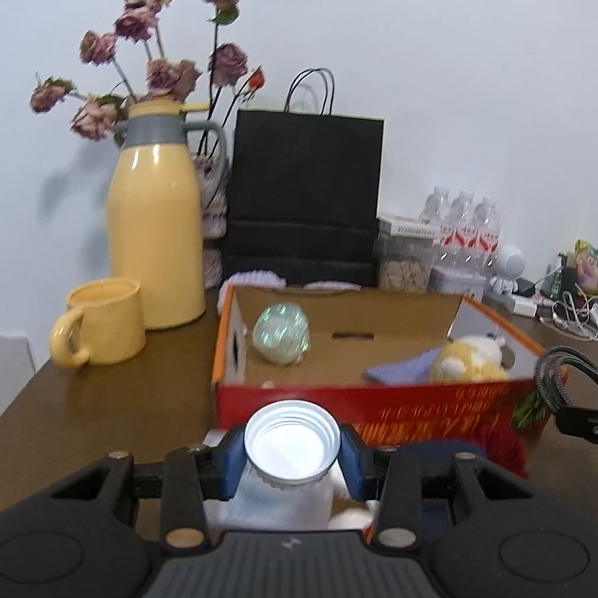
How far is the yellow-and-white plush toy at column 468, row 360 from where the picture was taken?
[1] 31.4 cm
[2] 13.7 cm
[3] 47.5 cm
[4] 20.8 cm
[1]
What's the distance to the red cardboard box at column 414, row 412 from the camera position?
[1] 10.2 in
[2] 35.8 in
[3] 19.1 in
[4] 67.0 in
[1]
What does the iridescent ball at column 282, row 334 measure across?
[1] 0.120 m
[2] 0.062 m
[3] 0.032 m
[2]
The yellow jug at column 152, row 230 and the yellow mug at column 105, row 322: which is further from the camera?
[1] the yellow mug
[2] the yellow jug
[2]
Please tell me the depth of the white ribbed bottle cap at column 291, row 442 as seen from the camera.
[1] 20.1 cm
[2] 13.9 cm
[2]
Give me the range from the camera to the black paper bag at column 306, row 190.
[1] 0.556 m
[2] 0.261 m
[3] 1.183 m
[1]
